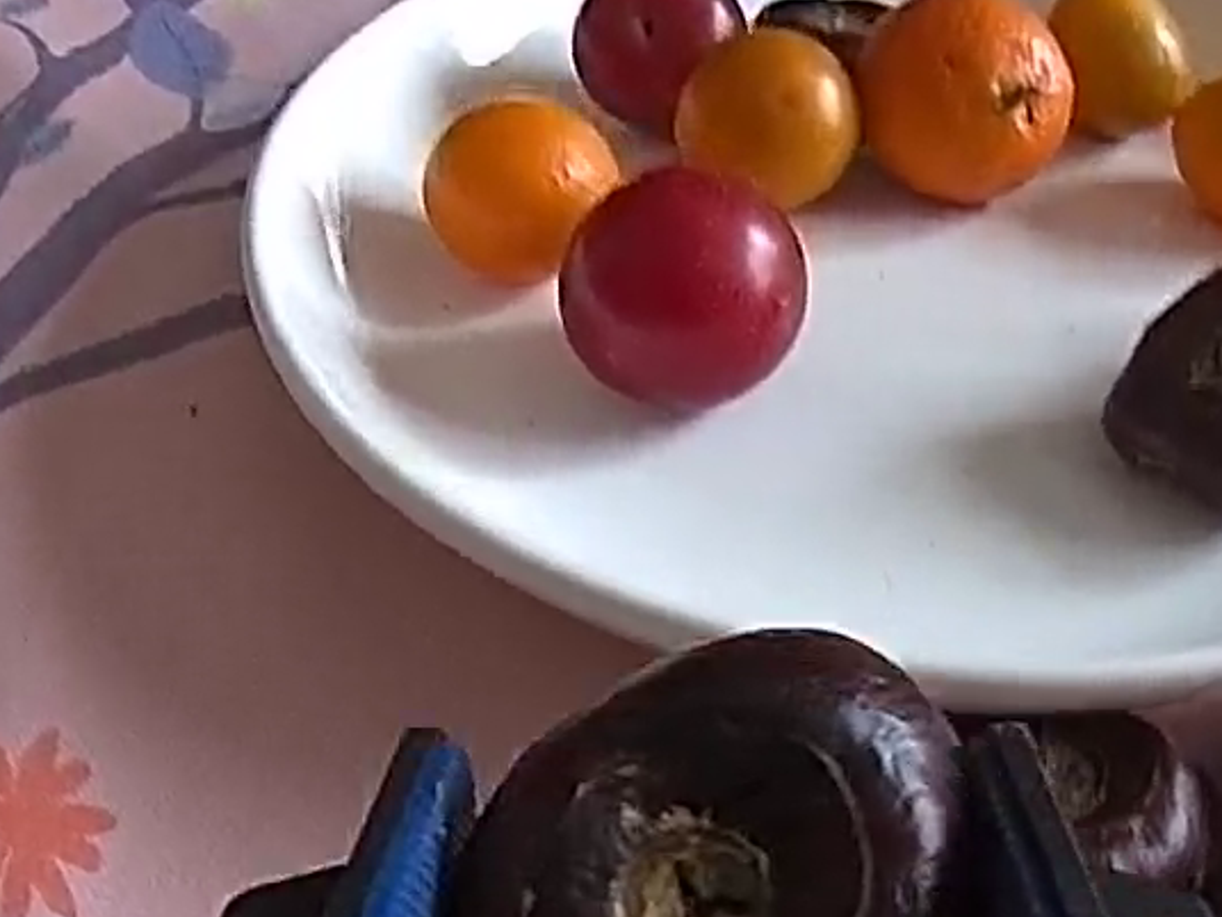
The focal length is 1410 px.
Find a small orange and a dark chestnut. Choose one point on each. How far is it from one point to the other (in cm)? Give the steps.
Small orange: at (518, 172), depth ~ 24.8 cm
Dark chestnut: at (707, 893), depth ~ 10.4 cm
Difference in the image plane ~ 8.8 cm
Depth difference = 24.8 - 10.4 = 14.4 cm
Straight-line distance = sqrt(difference in the image plane**2 + depth difference**2) = sqrt(8.8**2 + 14.4**2) = 16.9 cm
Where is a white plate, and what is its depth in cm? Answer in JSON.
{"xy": [924, 491], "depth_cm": 23.1}
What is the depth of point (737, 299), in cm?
22.4
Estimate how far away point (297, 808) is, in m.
0.190
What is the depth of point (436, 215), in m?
0.254
